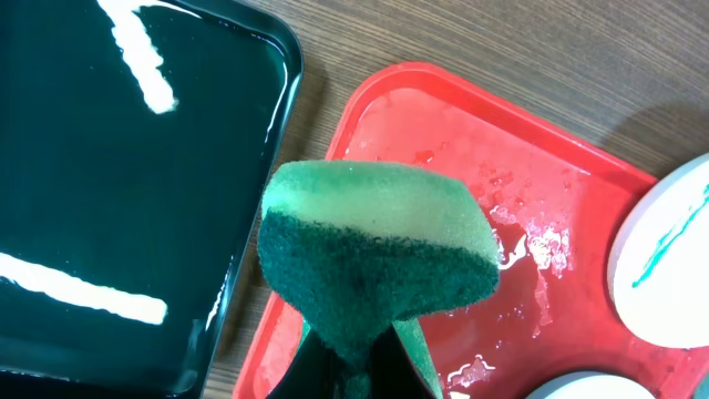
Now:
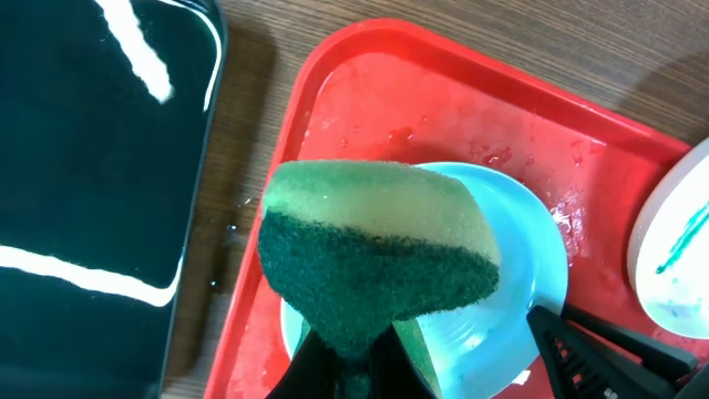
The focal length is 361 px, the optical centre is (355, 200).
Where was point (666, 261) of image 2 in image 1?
[640, 277]
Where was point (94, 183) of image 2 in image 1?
[164, 182]
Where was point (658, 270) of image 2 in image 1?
[633, 285]
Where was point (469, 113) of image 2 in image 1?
[480, 142]
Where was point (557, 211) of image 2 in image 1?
[550, 228]
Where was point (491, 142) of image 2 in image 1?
[497, 166]
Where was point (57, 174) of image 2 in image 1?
[134, 173]
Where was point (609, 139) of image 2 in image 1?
[593, 170]
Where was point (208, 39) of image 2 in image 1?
[275, 66]
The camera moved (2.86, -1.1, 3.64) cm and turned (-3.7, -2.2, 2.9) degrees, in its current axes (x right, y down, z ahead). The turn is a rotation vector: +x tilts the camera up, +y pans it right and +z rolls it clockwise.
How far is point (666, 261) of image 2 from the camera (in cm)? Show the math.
Match in image 1: (640, 277)
Lens distortion: small
Corrected for the turn = (640, 277) rotated by (3.7, 2.2, -2.9) degrees = (663, 240)
Shift in y = 240 - 261 = -21 px
Pixels from centre = 240 - 200 = 40 px
Depth = (focal length · move down - pixels from centre · move ahead) / shift = (361 · (-1.1) - 40 · 3.64) / (-21) = (-397.1 - 145.6) / (-21) = -542.7 / (-21) = 25.8 cm
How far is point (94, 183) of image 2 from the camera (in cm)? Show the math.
Match in image 1: (164, 182)
Lens distortion: small
Corrected for the turn = (164, 182) rotated by (3.7, 2.2, -2.9) degrees = (179, 168)
Shift in x = 179 - 94 = 85 px
Pixels from centre = 179 - 355 = -176 px
Depth = (focal length · move right - pixels from centre · move ahead) / shift = (361 · 2.86 - (-176) · 3.64) / 85 = (1032.46 - (-640.64)) / 85 = 1673.1 / 85 = 19.7 cm
